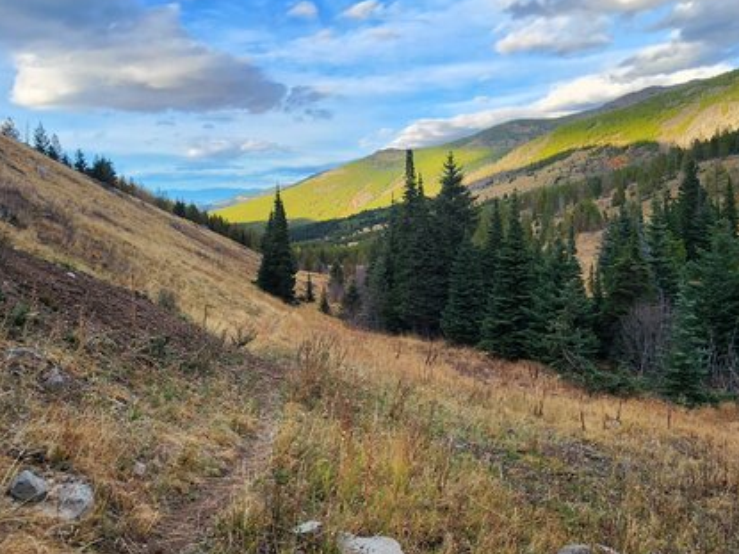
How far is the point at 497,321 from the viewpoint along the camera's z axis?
35.9m

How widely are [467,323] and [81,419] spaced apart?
121ft

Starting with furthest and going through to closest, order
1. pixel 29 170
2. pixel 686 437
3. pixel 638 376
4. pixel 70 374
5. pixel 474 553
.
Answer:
pixel 29 170, pixel 638 376, pixel 686 437, pixel 70 374, pixel 474 553

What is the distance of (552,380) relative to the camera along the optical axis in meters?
27.2

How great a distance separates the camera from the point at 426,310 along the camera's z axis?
46161 millimetres

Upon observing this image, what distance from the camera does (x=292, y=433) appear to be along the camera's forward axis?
607cm

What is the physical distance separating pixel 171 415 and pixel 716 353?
140 ft

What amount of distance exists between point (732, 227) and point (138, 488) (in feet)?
232

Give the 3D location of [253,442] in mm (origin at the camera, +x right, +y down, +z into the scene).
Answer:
(-1260, 1770, 6651)

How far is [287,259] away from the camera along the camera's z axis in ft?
173

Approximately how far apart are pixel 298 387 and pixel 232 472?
11.1 feet

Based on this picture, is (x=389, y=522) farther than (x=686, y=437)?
No

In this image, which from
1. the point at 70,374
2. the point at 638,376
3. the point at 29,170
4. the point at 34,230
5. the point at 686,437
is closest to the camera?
the point at 70,374

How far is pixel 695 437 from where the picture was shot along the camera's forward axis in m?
13.7

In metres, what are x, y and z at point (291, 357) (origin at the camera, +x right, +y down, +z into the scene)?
(-1.77, 1.75, 13.60)

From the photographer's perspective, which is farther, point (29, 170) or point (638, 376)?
point (29, 170)

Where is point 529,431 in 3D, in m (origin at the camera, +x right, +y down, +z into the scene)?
(2.67, 2.56, 10.41)

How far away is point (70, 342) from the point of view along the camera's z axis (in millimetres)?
7542

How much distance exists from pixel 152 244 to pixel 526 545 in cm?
4010

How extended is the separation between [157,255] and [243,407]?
3128cm

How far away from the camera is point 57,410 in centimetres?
534

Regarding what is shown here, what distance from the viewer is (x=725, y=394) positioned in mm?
27062

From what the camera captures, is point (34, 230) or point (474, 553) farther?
point (34, 230)
